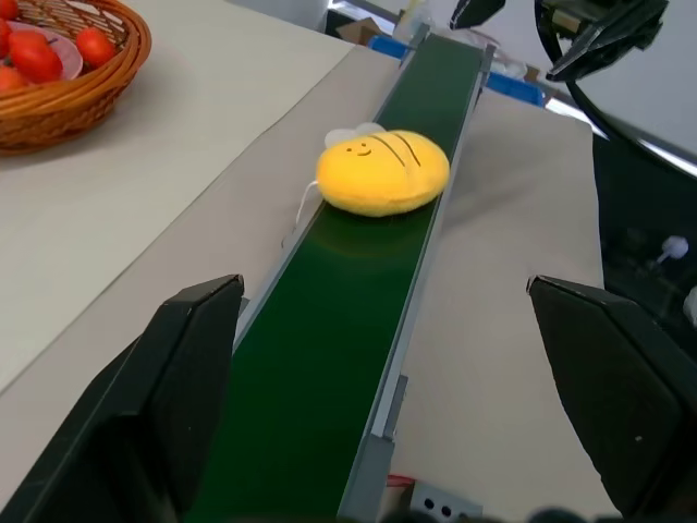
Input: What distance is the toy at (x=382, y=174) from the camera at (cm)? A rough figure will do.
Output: 29
